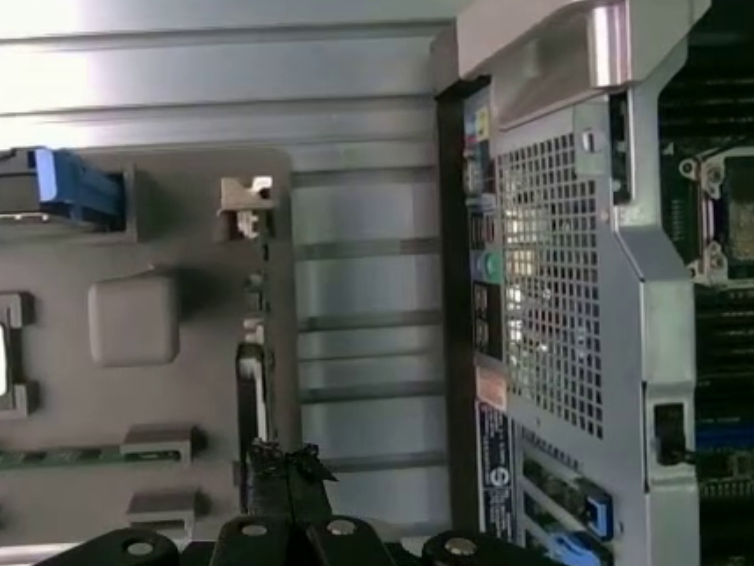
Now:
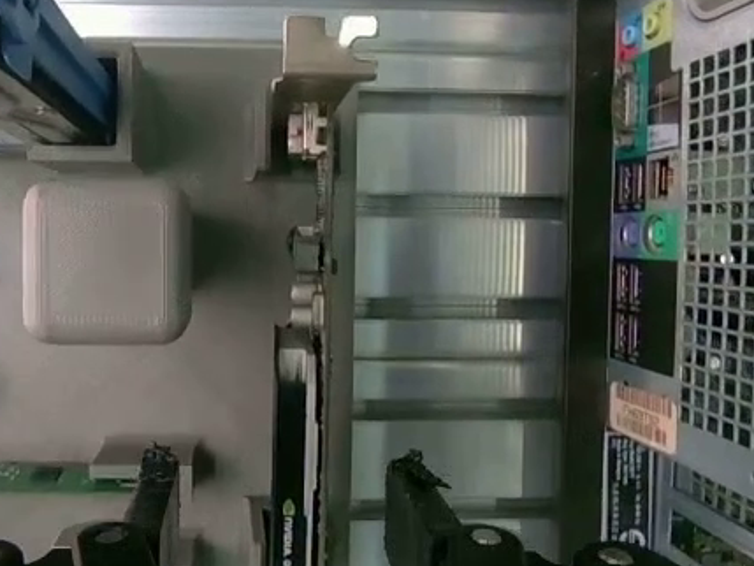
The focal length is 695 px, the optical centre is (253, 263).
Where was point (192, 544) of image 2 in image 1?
[194, 496]
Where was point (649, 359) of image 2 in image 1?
[494, 350]
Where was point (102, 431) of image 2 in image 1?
[127, 423]
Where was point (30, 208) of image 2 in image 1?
[92, 298]
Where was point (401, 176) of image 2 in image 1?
[326, 230]
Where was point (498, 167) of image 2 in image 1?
[394, 219]
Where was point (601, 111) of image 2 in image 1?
[456, 180]
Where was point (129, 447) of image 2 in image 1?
[146, 432]
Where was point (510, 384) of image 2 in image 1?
[411, 371]
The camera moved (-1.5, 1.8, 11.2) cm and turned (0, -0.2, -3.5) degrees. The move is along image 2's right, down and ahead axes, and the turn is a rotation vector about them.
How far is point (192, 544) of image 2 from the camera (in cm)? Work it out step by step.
Match in image 1: (194, 496)
Lens distortion: small
With the camera's turn undone = (194, 496) rotated by (0, 0.2, 3.5) degrees = (182, 492)
Disparity in y = 492 − 544 = -52 px
Pixels from centre = 492 − 263 = 229 px
Depth = (focal length × move down − pixels from centre × move ahead) ÷ disparity = (695 × 1.8 − 229 × 11.2) ÷ (-52) = (1251 − 2564.8) ÷ (-52) = -1313.8 ÷ (-52) = 25.3 cm
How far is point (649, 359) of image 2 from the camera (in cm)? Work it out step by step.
Match in image 1: (494, 350)
Lens distortion: small
With the camera's turn undone = (494, 350) rotated by (0, 0.2, 3.5) degrees = (491, 365)
Disparity in x = 491 − 649 = -158 px
Pixels from centre = 491 − 253 = 238 px
Depth = (focal length × move right − pixels from centre × move ahead) ÷ disparity = (695 × (-1.5) − 238 × 11.2) ÷ (-158) = (-1042.5 − 2665.6) ÷ (-158) = -3708.1 ÷ (-158) = 23.5 cm
